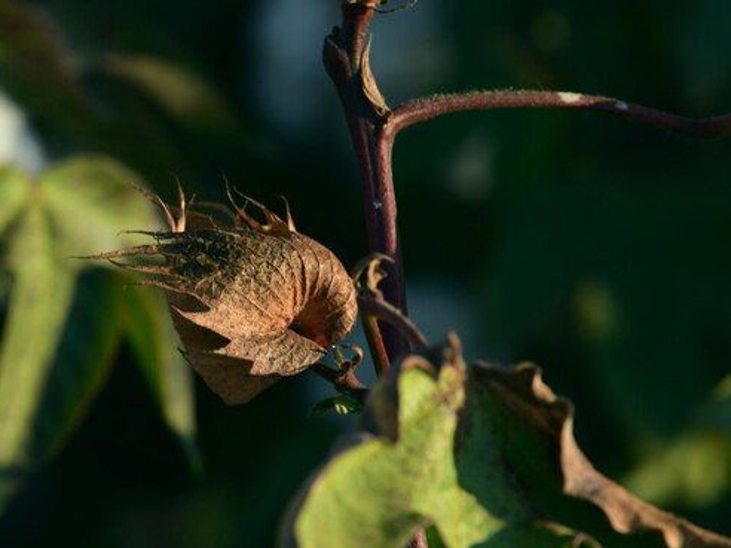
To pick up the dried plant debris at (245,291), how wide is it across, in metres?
Approx. 0.034 m
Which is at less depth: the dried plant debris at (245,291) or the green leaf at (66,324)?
The dried plant debris
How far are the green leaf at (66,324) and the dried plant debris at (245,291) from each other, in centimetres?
Approx. 31.1 cm
